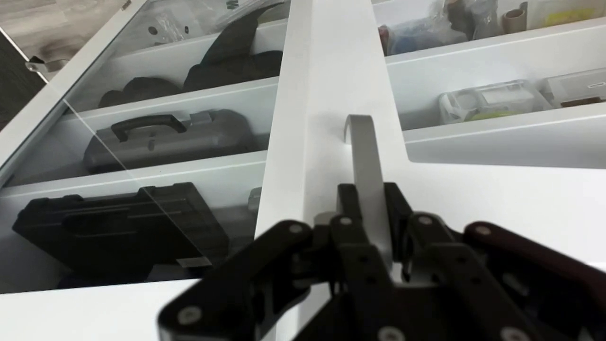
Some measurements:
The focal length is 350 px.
the spot at column 259, row 15 depth from viewpoint - 90 centimeters
distance from camera to the spot at column 383, row 303 - 8 centimeters
the spot at column 316, row 154 observed depth - 22 centimeters
distance camera to the shelf at column 141, row 177 - 54 centimeters
range the handle at column 367, row 156 to the shelf at column 141, row 177 - 46 centimeters
the handle at column 367, row 156 z distance from camera - 18 centimeters
